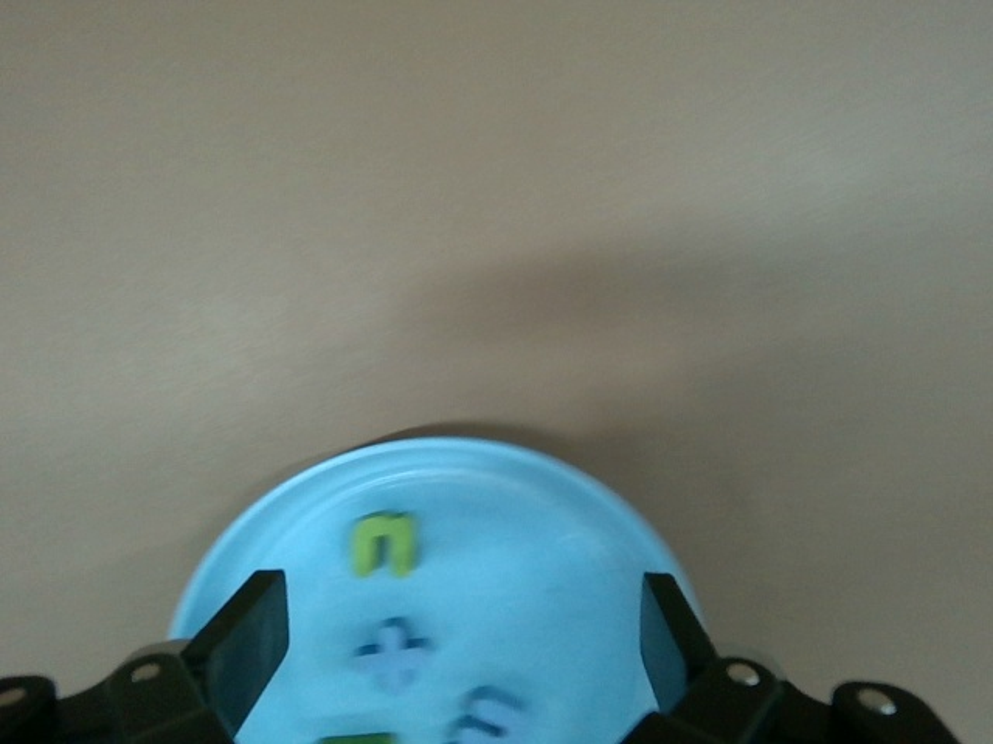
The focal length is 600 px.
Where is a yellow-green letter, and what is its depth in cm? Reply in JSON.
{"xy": [384, 524], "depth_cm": 22.9}
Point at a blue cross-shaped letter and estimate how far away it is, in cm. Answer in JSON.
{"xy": [396, 654], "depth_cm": 23.8}
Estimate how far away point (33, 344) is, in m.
0.23
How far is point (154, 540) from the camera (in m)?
0.24
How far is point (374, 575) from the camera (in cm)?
23.7
